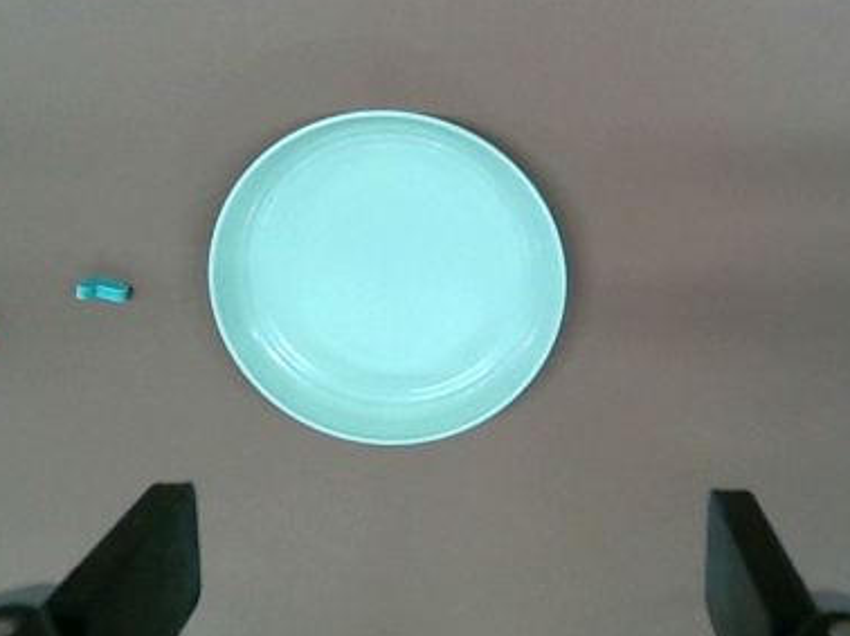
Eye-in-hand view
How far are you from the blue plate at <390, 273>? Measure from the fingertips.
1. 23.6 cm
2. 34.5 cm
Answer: 2.
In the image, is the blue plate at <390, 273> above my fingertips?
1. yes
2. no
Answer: 1.
